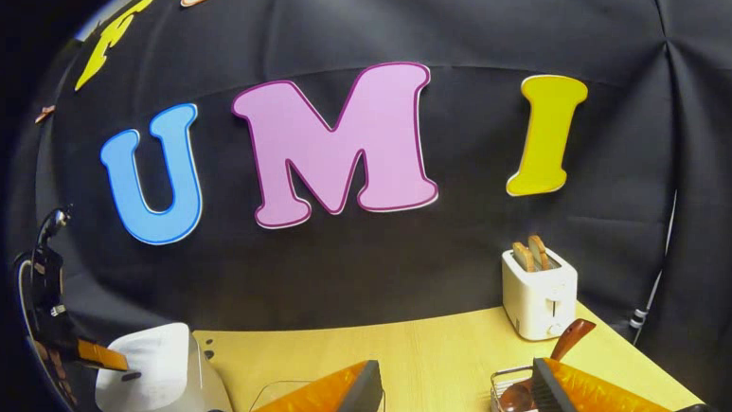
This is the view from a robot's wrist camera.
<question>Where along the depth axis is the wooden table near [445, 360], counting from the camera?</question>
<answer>0.507 metres</answer>
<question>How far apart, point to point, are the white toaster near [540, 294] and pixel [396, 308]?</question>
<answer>0.327 metres</answer>
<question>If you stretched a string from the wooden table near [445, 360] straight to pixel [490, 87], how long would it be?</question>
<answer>0.597 metres</answer>
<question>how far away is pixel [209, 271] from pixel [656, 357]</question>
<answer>1.144 metres</answer>
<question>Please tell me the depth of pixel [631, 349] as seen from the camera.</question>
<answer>0.342 metres</answer>
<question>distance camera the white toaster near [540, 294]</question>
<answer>0.467 metres</answer>
